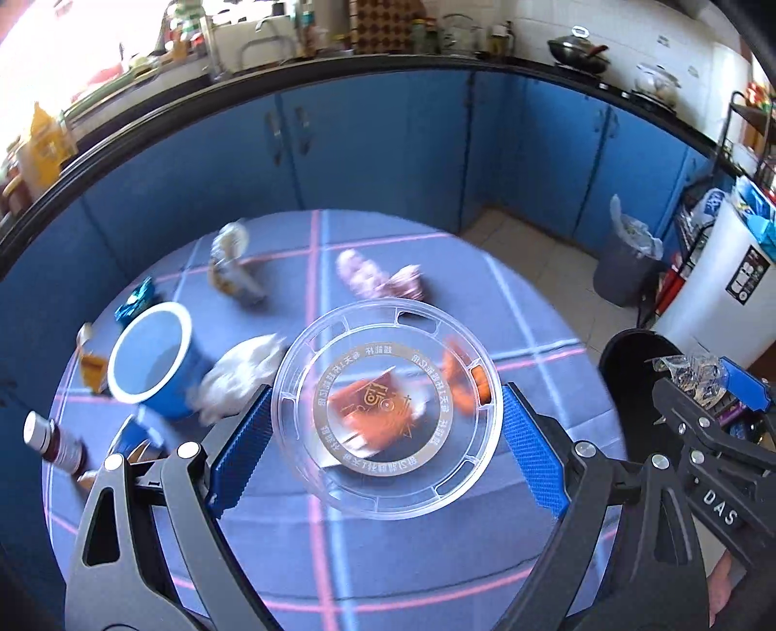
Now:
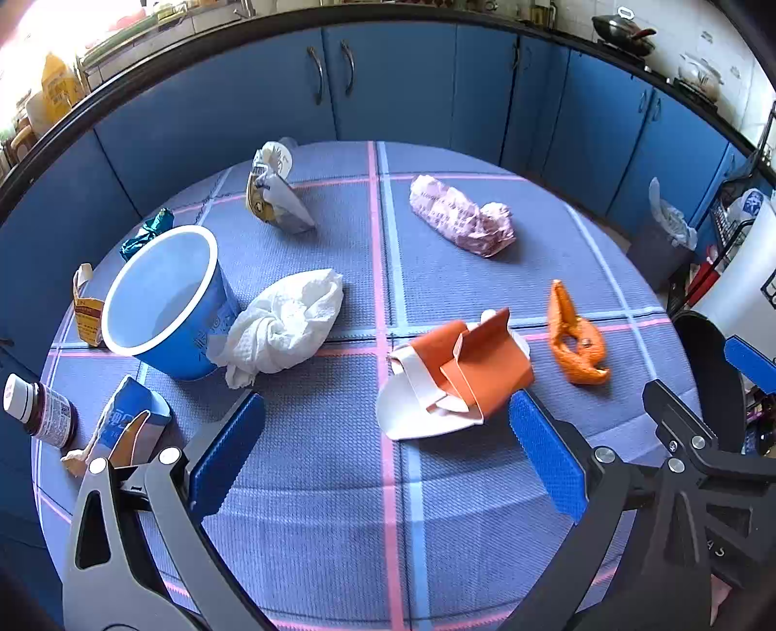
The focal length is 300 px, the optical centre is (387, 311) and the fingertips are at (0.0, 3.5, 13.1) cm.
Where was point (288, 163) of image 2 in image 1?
[244, 241]
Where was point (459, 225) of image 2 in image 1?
[372, 293]
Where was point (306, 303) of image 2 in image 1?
[255, 362]
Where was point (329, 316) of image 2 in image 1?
[271, 372]
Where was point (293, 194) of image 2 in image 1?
[247, 273]
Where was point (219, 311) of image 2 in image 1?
[195, 369]
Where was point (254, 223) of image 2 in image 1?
[220, 295]
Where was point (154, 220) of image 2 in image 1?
[141, 287]
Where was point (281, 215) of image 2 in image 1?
[238, 290]
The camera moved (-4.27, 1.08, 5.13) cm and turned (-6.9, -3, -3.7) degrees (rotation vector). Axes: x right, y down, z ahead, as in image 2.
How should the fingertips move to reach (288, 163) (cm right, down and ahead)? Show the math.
Same point in image 1: (244, 241)
Lens distortion: too large to triangulate
Estimated depth ≈ 23.1 cm
Right of the camera ≈ -8.7 cm
Down from the camera ≈ -13.1 cm
From the fingertips = (right, down, depth) - fingertips = (-8.7, -13.1, 23.1) - (0.0, 3.5, 13.1) = (-8.7, -16.6, 10.0) cm
Between the fingers? no
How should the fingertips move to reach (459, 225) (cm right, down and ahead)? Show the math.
Same point in image 1: (372, 293)
Lens distortion: small
Without the rotation = (372, 293) rotated by (6.9, 3, 3.7) degrees = (390, 256)
Parallax in x = 390 - 459 = -69 px
Pixels from centre = 390 - 387 = 3 px
Depth = (focal length * move right - pixels from centre * move ahead) / parallax = (300 * (-4.27) - 3 * 5.13) / (-69) = (-1281 - 15.39) / (-69) = -1296.39 / (-69) = 18.8 cm
Right of the camera ≈ 4.7 cm
Down from the camera ≈ -5.6 cm
From the fingertips = (right, down, depth) - fingertips = (4.7, -5.6, 18.8) - (0.0, 3.5, 13.1) = (4.7, -9.1, 5.7) cm
Between the fingers? no
